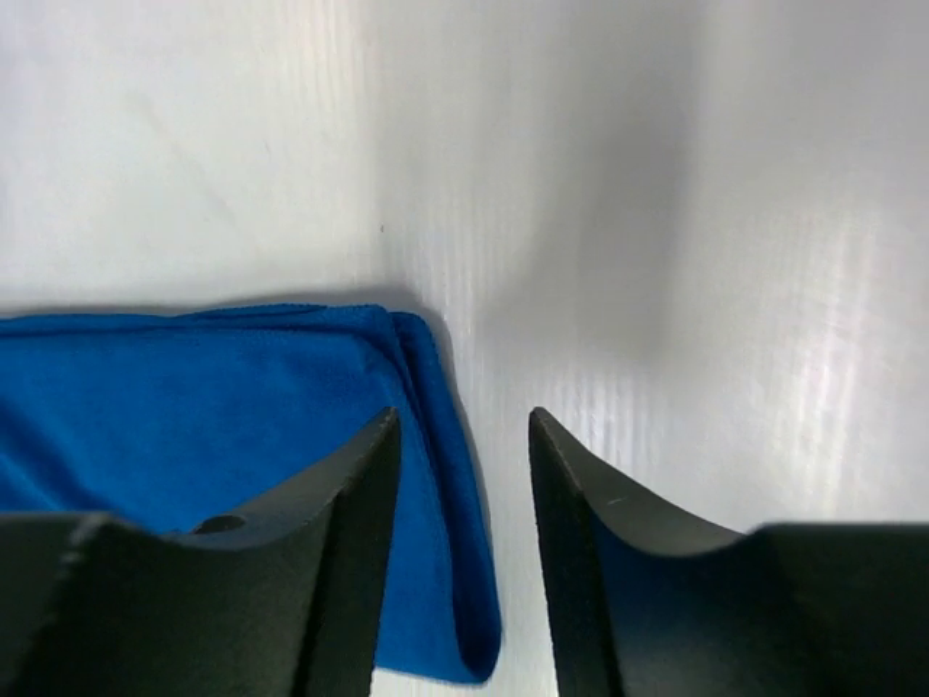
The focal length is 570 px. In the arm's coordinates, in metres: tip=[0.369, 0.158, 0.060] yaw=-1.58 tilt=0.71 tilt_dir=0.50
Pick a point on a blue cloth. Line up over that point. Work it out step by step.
Blue cloth: pixel (160, 421)
Spot straight below the gripper: (515, 372)
Offset right in the picture ≈ -0.160 m
Offset up in the picture ≈ -0.038 m
Picture right, in the arm's axes = (cos(yaw), sin(yaw)) = (cos(-1.58), sin(-1.58)) = (-0.009, -1.000)
Picture up, in the arm's axes = (-sin(yaw), cos(yaw)) = (1.000, -0.009)
Move = offset right × picture right + offset up × picture up = -0.160 × (-0.009, -1.000) + (-0.038) × (1.000, -0.009) = (-0.037, 0.160) m
Target = tip + move = (0.369, 0.158) + (-0.037, 0.160) = (0.332, 0.318) m
Distance to move = √((-0.037)² + 0.160²) = 0.164 m
Lined up before moving (within 0.02 m)? 0.164 ≥ 0.02, so no
